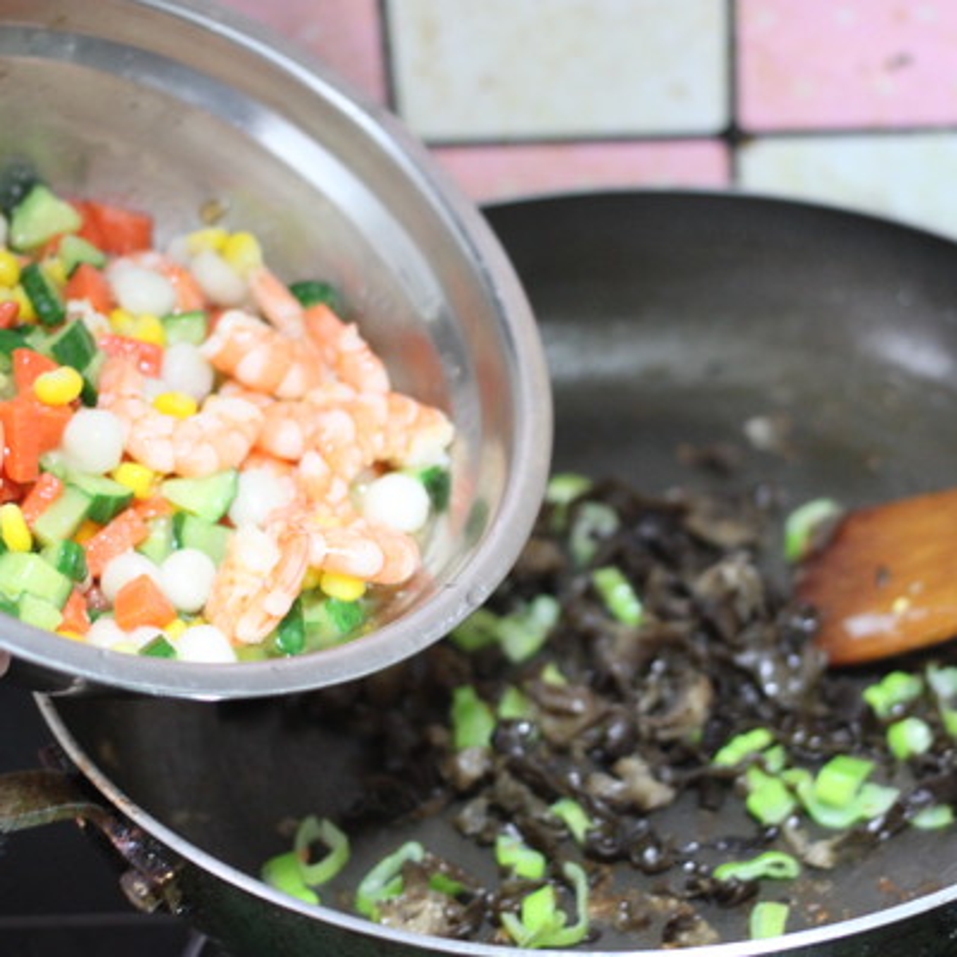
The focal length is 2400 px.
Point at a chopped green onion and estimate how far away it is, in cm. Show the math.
Location: (759, 867)
Endpoints: (714, 872), (800, 864)
Apparent size = √((800 - 714)² + (872 - 864)²) = 86 px
Actual size ≈ 2.2 cm
Distance = focal length × actual size / apparent size = 2400 × 2.2 / 86 = 61.4 cm
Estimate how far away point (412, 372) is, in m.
0.62
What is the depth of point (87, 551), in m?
0.55
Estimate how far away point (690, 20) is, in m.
0.71
